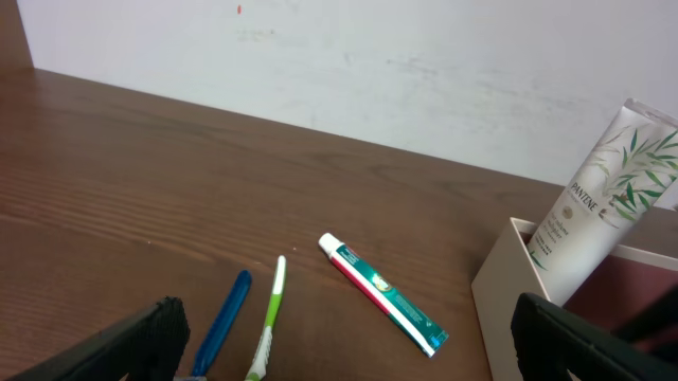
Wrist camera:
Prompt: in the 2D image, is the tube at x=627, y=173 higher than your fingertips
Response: Yes.

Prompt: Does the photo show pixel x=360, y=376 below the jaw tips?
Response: Yes.

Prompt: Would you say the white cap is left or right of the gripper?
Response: I'd say left.

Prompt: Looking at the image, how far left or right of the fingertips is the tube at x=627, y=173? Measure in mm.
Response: 191 mm to the right, more or less.

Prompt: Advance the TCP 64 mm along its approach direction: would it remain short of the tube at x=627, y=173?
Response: yes

